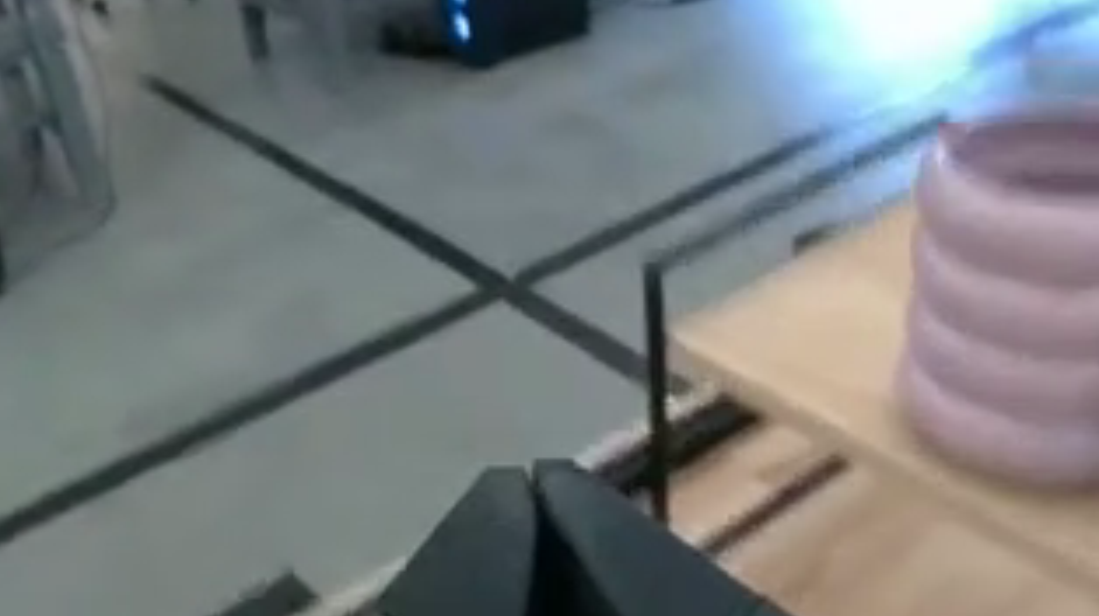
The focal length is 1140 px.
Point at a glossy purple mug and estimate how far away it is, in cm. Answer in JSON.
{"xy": [1041, 288], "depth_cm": 33.9}
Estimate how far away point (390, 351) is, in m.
2.24
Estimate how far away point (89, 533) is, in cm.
185.0
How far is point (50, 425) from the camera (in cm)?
212.1
